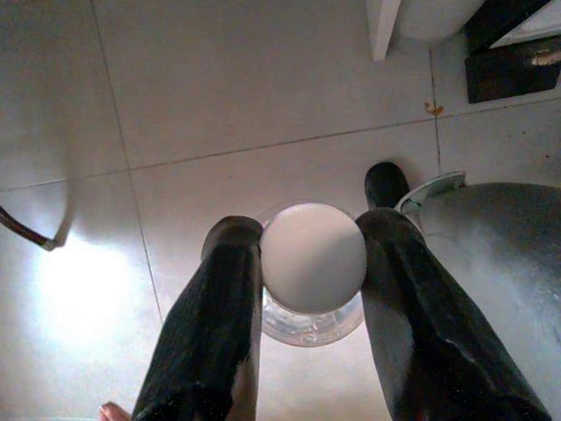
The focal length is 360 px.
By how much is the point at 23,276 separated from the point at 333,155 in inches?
29.15

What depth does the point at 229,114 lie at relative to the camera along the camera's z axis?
0.648 m

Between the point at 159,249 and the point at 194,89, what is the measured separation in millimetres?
328

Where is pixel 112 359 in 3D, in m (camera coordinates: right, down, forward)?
(-0.381, 0.331, 0.805)

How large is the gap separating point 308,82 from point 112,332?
67.1 centimetres

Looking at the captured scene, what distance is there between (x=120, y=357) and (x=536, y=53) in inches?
37.97

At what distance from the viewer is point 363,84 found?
59.6 cm

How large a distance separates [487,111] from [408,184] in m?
0.167

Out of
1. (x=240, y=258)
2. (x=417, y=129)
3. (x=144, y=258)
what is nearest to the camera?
(x=240, y=258)

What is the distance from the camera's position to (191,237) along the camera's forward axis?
726 millimetres

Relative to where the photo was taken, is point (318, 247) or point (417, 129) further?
point (417, 129)

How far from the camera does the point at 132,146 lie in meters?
0.698

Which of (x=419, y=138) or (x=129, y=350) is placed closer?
(x=419, y=138)

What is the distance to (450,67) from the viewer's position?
1.862 ft

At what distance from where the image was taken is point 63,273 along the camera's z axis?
2.573ft

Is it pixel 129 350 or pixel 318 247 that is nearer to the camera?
pixel 318 247

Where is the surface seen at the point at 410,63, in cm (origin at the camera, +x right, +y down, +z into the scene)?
(21.0, -24.2, 57.7)

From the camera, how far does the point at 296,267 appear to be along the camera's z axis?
0.277 feet

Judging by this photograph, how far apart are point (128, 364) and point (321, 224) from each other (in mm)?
863

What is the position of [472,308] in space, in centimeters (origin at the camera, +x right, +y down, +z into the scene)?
(3.5, 1.8, 6.5)

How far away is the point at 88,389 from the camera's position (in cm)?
83.5

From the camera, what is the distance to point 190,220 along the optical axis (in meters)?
0.718

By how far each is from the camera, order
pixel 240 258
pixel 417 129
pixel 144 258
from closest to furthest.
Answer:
pixel 240 258 < pixel 417 129 < pixel 144 258
